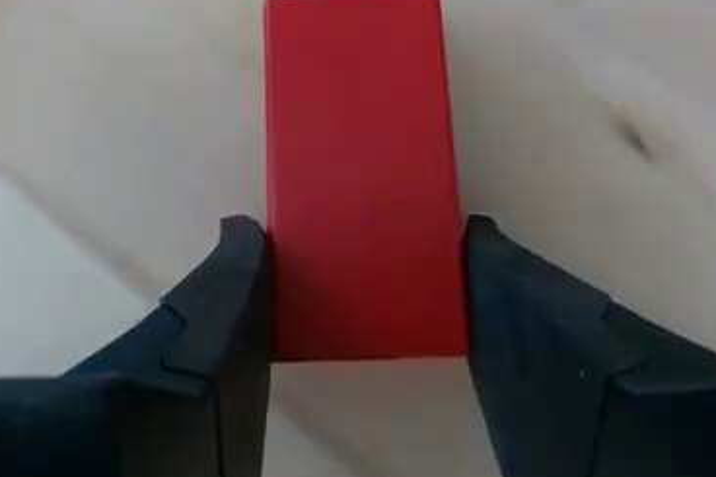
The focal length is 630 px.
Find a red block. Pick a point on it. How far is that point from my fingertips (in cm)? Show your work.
Where the fingertips would meet: pixel (361, 256), depth ≈ 11.0 cm
Red block: pixel (364, 217), depth ≈ 9.5 cm
Forward = object depth - fingertip depth = 9.5 - 11.0 = -1.5 cm
Right of the fingertips ≈ -0.1 cm
Down from the fingertips ≈ -0.8 cm
Total distance = √(forward² + right² + down²) = √((-1.5)² + (-0.1)² + (-0.8)²) = 1.7 cm
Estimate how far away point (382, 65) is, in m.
0.100
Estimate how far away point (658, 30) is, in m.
0.115
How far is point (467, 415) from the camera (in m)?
0.100
